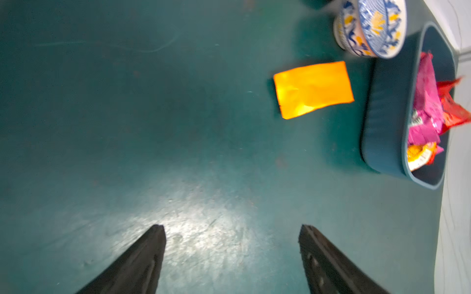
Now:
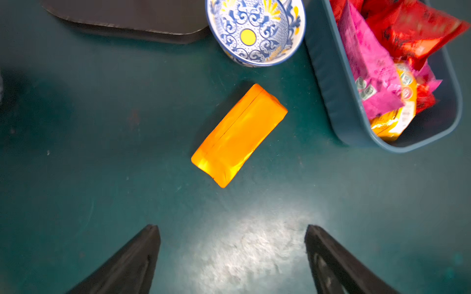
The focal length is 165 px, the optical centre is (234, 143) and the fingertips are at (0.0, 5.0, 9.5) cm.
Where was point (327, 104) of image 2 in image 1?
[369, 120]
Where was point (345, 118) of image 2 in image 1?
[383, 134]
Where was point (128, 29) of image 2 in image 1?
out of view
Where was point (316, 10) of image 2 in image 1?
[409, 44]
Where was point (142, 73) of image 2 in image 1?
out of view
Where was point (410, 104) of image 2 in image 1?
[428, 152]
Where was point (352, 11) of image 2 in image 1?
[428, 63]
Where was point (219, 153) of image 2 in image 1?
[299, 88]
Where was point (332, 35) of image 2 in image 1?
[412, 66]
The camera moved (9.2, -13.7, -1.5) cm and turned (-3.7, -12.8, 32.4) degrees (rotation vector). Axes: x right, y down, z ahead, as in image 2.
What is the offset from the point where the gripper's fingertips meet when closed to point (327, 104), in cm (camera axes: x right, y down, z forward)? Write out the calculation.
Same point in image 1: (369, 120)
Lens distortion: small
Corrected for the turn = (369, 120) rotated by (3.7, 12.8, -32.4) degrees = (399, 3)
Disparity in y = 3 - 104 = -101 px
Pixels from centre = 3 - 143 = -140 px
Depth = (focal length * move down - pixels from centre * move ahead) / disparity = (165 * (-13.7) - (-140) * (-1.5)) / (-101) = (-2260.5 - 210) / (-101) = -2470.5 / (-101) = 24.5 cm
Right of the camera ≈ 13.9 cm
Down from the camera ≈ -5.6 cm
From the fingertips = (right, down, depth) - fingertips = (13.9, -5.6, 24.5) - (0.0, 5.0, 9.5) = (13.9, -10.6, 15.0) cm
Would closing now pinch that exact spot? no
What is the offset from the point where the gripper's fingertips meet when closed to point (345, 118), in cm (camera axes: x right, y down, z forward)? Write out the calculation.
Same point in image 1: (383, 134)
Lens distortion: small
Corrected for the turn = (383, 134) rotated by (3.7, 12.8, -32.4) degrees = (428, 5)
Disparity in y = 5 - 118 = -113 px
Pixels from centre = 5 - 143 = -138 px
Depth = (focal length * move down - pixels from centre * move ahead) / disparity = (165 * (-13.7) - (-138) * (-1.5)) / (-113) = (-2260.5 - 207) / (-113) = -2467.5 / (-113) = 21.8 cm
Right of the camera ≈ 14.7 cm
Down from the camera ≈ -3.1 cm
From the fingertips = (right, down, depth) - fingertips = (14.7, -3.1, 21.8) - (0.0, 5.0, 9.5) = (14.7, -8.1, 12.3) cm
Would closing now pinch that exact spot? no
